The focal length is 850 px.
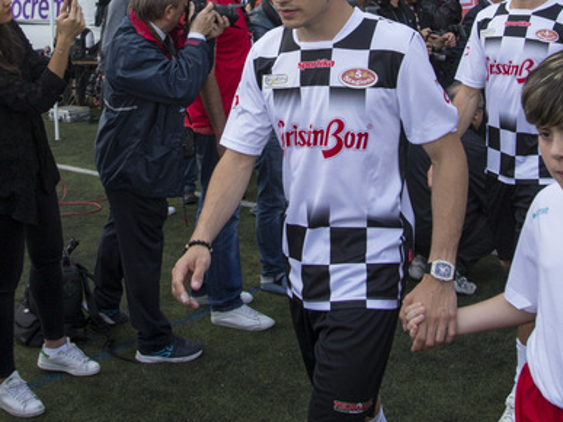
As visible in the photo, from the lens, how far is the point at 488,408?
378cm

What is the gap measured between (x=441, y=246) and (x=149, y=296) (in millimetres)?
2323

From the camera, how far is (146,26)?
4.01m

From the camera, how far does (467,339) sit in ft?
14.8

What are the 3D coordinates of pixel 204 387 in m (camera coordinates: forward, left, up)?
(4.21, 0.37, -0.85)

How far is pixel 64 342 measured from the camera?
4.45 metres

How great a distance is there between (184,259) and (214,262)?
7.76 ft

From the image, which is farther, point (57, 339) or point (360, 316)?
point (57, 339)

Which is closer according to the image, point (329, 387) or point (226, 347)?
point (329, 387)

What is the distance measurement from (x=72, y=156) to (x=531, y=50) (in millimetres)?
7218

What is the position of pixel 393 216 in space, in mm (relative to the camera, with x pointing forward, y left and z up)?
(2435, -322, -14)

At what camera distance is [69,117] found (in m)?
12.1

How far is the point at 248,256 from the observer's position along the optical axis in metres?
6.12

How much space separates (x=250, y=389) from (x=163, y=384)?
449 mm

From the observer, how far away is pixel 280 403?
13.0 ft

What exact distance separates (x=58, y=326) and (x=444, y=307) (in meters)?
2.70

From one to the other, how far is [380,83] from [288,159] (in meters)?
0.35

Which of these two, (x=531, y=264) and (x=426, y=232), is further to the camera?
(x=426, y=232)

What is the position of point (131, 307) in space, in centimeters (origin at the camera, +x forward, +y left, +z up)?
(439, 75, -48)

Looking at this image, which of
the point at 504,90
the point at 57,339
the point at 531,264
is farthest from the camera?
the point at 57,339

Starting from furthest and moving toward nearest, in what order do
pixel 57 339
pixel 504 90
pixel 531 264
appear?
pixel 57 339
pixel 504 90
pixel 531 264

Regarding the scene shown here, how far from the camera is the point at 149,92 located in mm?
3949

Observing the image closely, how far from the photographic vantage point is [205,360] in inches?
178
